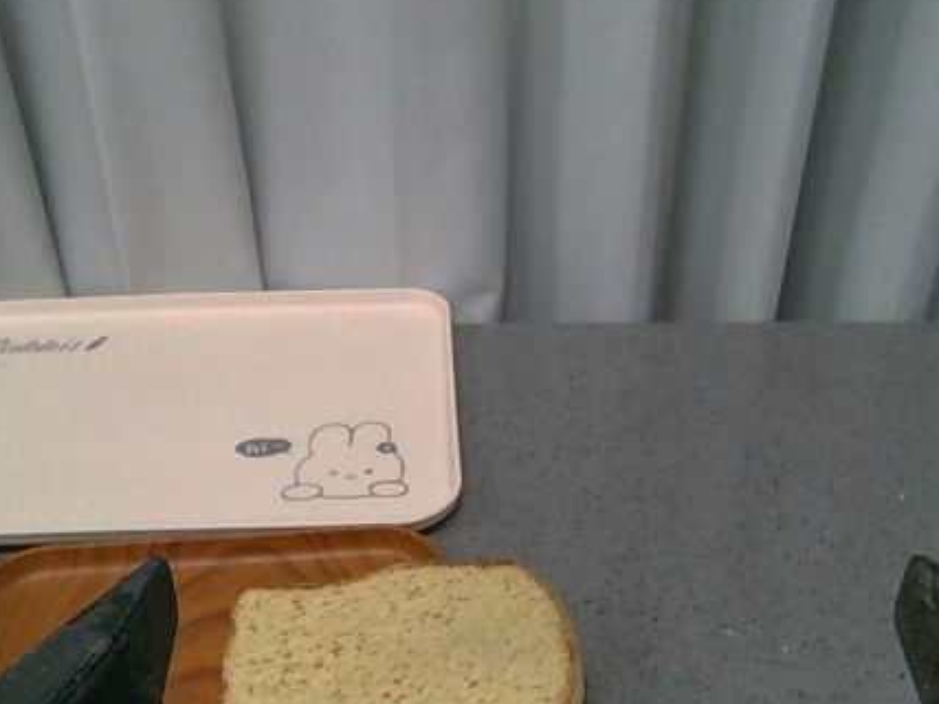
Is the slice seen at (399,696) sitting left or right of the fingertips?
Left, as far as I can tell.
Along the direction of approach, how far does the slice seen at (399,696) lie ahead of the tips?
14.9 centimeters along the approach axis.
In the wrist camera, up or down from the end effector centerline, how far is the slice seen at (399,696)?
Around 19.7 centimeters down, I think.
